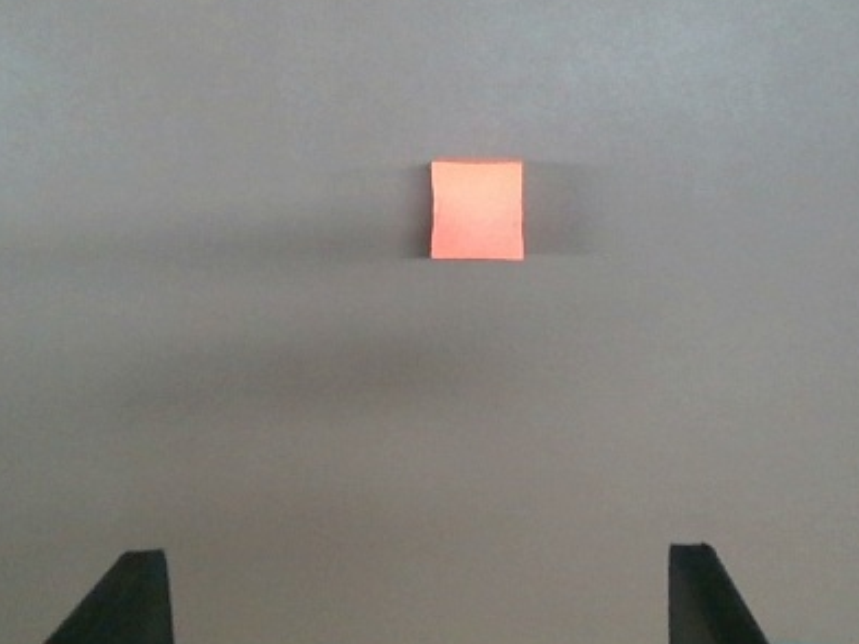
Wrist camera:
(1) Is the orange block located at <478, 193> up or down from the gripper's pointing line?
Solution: Move up.
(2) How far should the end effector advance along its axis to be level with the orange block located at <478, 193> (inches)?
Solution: I'd say 15.4in.
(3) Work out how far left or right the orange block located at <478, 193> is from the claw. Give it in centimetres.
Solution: I'd say 1.6cm right.
